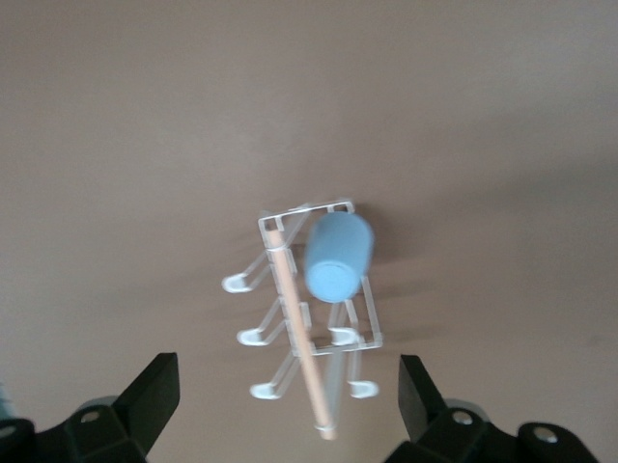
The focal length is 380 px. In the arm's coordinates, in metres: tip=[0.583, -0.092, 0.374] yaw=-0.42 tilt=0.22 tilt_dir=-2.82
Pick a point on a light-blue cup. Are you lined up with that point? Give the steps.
Light-blue cup: pixel (340, 245)
Spot straight below the gripper: (340, 238)
Error right in the image ~ 0.000 m
Error up in the image ~ -0.005 m
Image right, in the arm's axes = (cos(yaw), sin(yaw)) = (cos(-0.42), sin(-0.42)) = (0.913, -0.408)
Image up, in the arm's axes = (-sin(yaw), cos(yaw)) = (0.408, 0.913)
Move = error right * image right + error up * image up = 0.000 * (0.913, -0.408) + (-0.005) * (0.408, 0.913) = (-0.002, -0.005) m
Target = tip + move = (0.583, -0.092) + (-0.002, -0.005) = (0.581, -0.097) m
Distance to move = sqrt((-0.002)**2 + (-0.005)**2) = 0.005 m
Lined up (within 0.02 m)? 0.005 < 0.02, so yes
